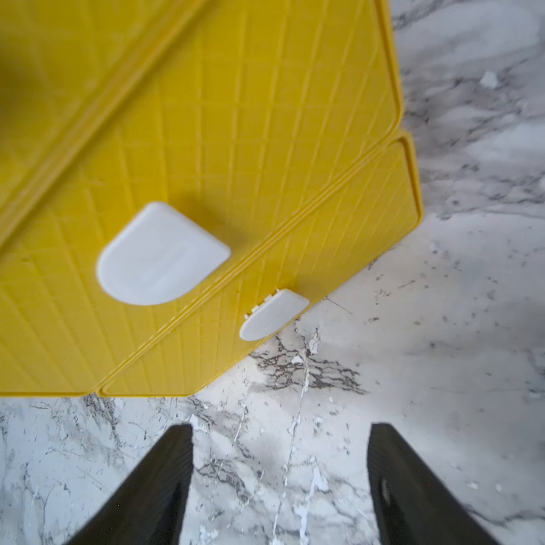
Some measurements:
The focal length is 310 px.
How far forward is the bottom drawer located at (373, 210), measured from the fingertips along where the gripper points? Give it in centimeters.
7.6
How far forward is the white plastic tab handle located at (164, 254), measured from the fingertips along where the gripper points? Give it in centimeters.
2.3
Determine if the white plastic tab handle located at (164, 254) is positioned left of the end effector. (yes/no)
Yes
Say the move that gets the fingers lined up with the bottom drawer located at (373, 210). Give it in centimeters.
right: 4.6 and up: 4.8
I want to point straight at the white plastic tab handle located at (164, 254). In my camera view, up or down?
up
